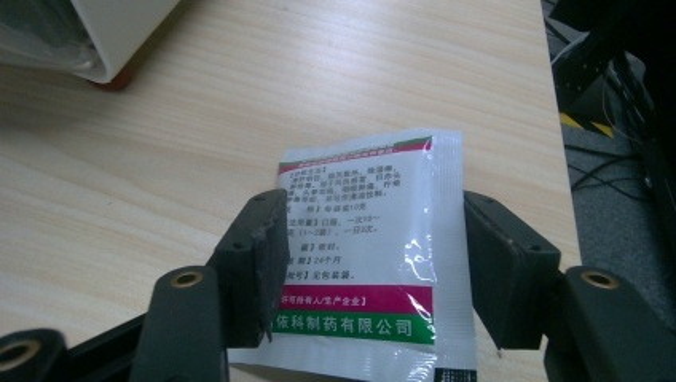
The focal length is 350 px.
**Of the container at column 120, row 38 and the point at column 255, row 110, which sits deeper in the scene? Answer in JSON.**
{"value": "point at column 255, row 110"}

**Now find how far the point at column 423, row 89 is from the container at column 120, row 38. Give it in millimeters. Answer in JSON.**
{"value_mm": 133}

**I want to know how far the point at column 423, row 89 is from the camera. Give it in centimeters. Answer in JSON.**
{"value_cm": 17.6}

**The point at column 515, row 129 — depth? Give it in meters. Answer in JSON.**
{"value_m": 0.170}

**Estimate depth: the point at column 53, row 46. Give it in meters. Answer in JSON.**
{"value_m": 0.113}

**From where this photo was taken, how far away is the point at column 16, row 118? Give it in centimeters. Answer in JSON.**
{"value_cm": 13.6}

